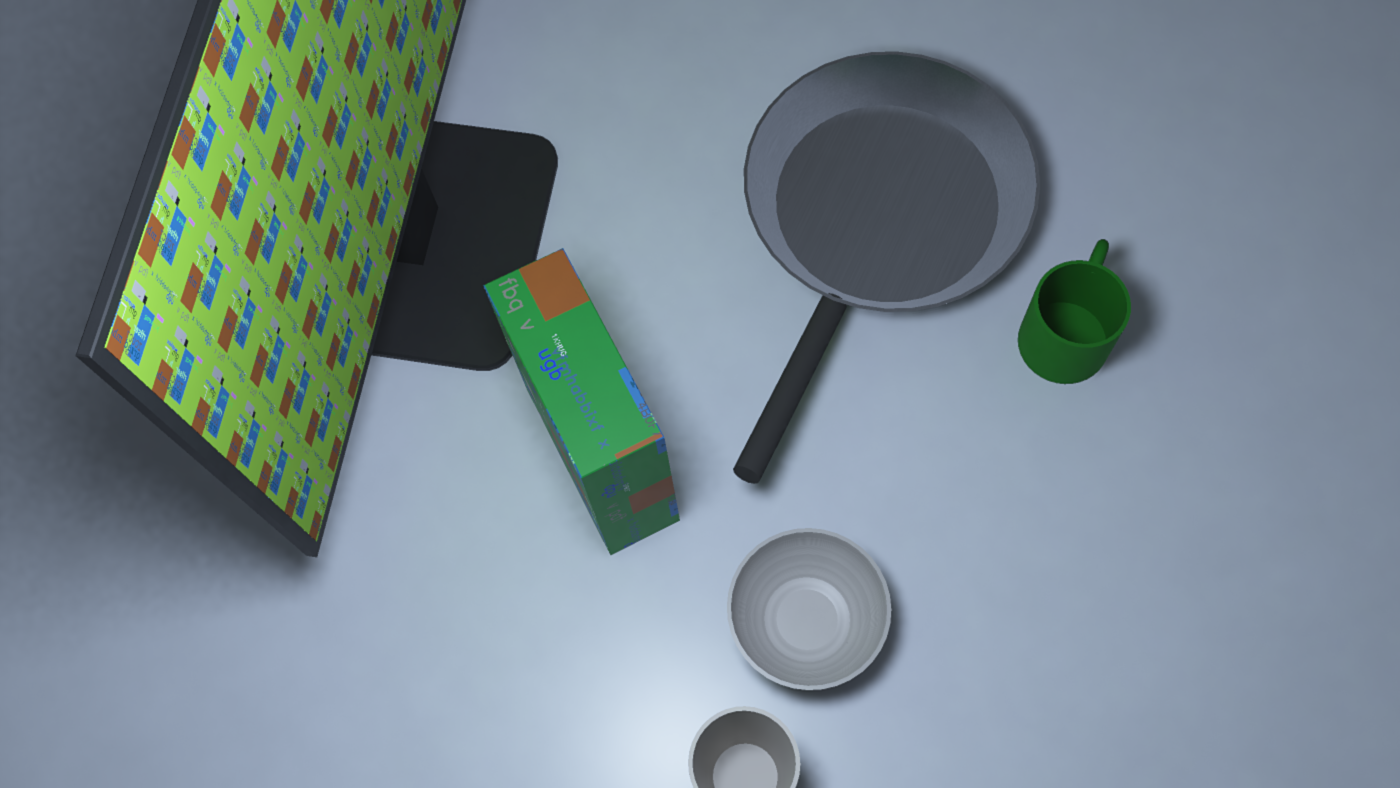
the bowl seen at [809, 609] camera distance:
110.7 centimetres
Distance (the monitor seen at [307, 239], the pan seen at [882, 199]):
50.6 centimetres
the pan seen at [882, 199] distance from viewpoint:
122.7 centimetres
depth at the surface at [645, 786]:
106.9 centimetres
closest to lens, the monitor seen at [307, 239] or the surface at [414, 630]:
the monitor seen at [307, 239]
